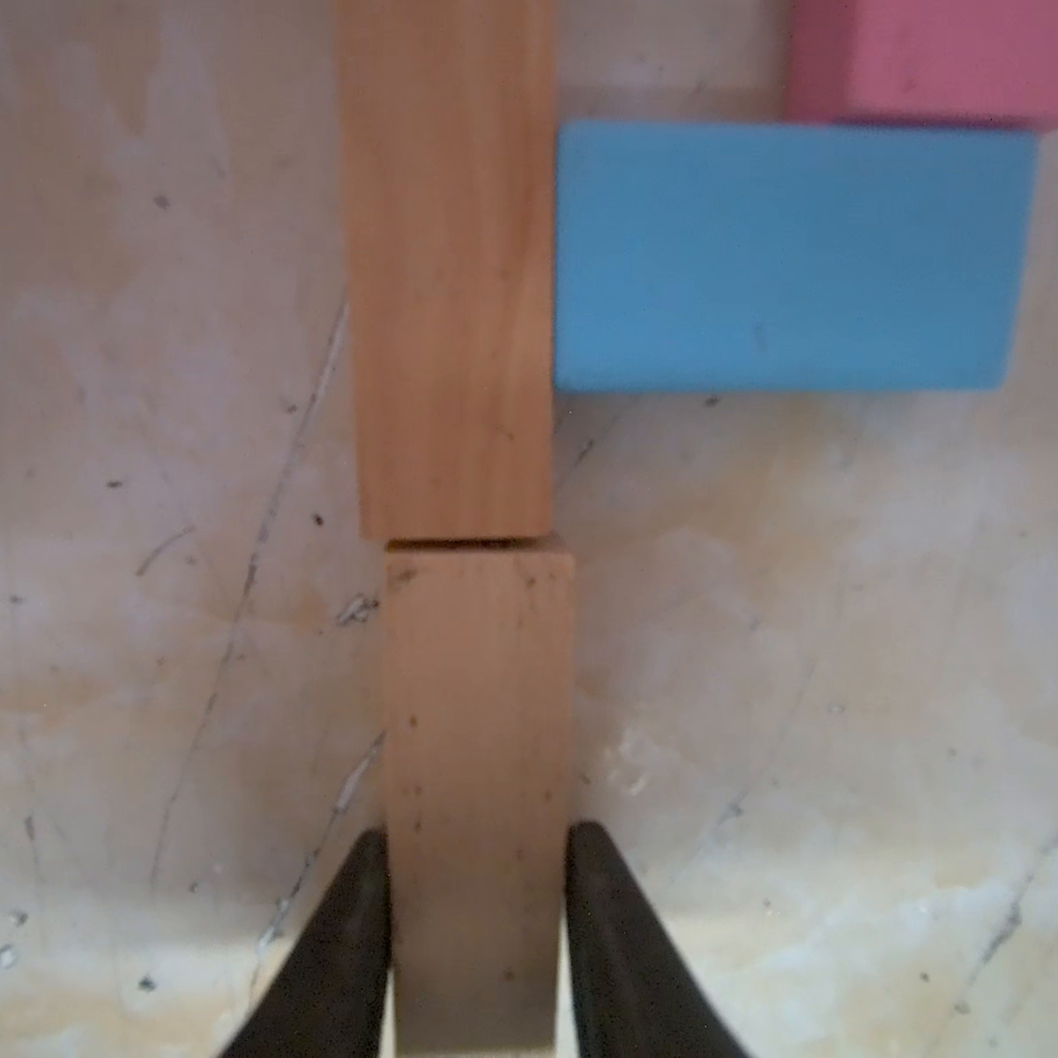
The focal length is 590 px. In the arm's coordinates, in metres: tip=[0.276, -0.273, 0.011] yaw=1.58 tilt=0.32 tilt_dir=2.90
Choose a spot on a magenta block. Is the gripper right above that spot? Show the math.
Magenta block: at (888, 60)
Where the gripper would land: (477, 859)
Offset right in the picture ~ 0.046 m
Offset up in the picture ~ 0.102 m
Picture right, in the arm's axes = (cos(yaw), sin(yaw)) = (cos(1.58), sin(1.58)) = (-0.009, 1.000)
Picture up, in the arm's axes = (-sin(yaw), cos(yaw)) = (-1.000, -0.009)
Move = offset right * picture right + offset up * picture up = 0.046 * (-0.009, 1.000) + 0.102 * (-1.000, -0.009) = (-0.102, 0.045) m
Goal = tip + move = (0.276, -0.273) + (-0.102, 0.045) = (0.174, -0.228) m
Distance to move = sqrt((-0.102)**2 + 0.045**2) = 0.111 m
Lined up (within 0.02 m)? 0.111 >= 0.02, so no
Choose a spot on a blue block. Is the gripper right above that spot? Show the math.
Blue block: at (771, 255)
Where the gripper would land: (477, 859)
Offset right in the picture ~ 0.035 m
Offset up in the picture ~ 0.083 m
Picture right, in the arm's axes = (cos(yaw), sin(yaw)) = (cos(1.58), sin(1.58)) = (-0.009, 1.000)
Picture up, in the arm's axes = (-sin(yaw), cos(yaw)) = (-1.000, -0.009)
Move = offset right * picture right + offset up * picture up = 0.035 * (-0.009, 1.000) + 0.083 * (-1.000, -0.009) = (-0.083, 0.034) m
Goal = tip + move = (0.276, -0.273) + (-0.083, 0.034) = (0.193, -0.239) m
Distance to move = sqrt((-0.083)**2 + 0.034**2) = 0.090 m
Lined up (within 0.02 m)? 0.090 >= 0.02, so no
